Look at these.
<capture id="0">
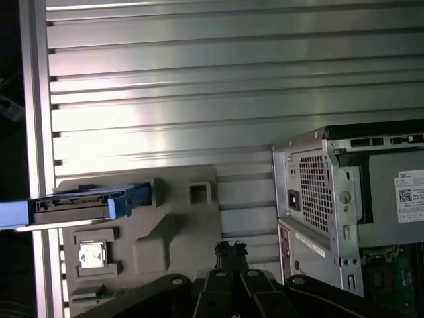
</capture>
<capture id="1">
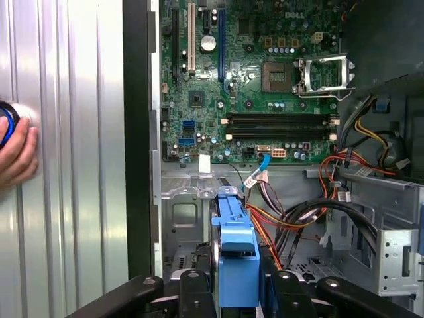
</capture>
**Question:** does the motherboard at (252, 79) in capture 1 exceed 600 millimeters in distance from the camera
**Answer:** no

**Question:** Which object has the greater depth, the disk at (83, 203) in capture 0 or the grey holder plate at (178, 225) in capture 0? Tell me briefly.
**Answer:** Probably the grey holder plate.

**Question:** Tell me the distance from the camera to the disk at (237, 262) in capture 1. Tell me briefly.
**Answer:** Close to 132 millimeters.

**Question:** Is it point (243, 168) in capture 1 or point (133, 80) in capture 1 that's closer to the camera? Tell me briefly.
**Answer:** Closer: point (133, 80) in capture 1

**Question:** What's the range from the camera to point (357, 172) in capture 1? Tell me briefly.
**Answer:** 332 millimeters or so.

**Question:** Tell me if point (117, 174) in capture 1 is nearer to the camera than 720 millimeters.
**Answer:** yes

